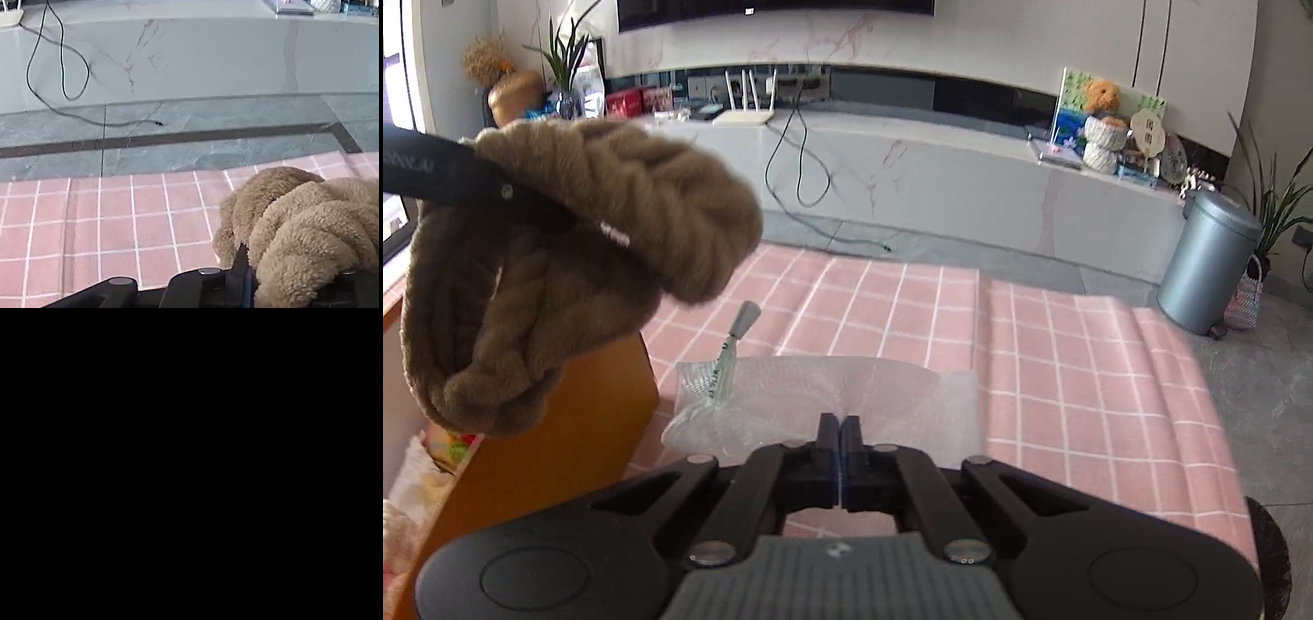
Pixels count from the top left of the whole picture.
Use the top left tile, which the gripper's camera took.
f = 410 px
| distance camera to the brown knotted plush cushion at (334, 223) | 10.4 centimetres |
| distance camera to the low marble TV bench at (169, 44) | 130.5 centimetres |
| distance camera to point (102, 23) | 123.2 centimetres |
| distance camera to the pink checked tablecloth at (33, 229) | 41.7 centimetres |
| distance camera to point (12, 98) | 132.4 centimetres |
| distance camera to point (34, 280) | 36.6 centimetres |
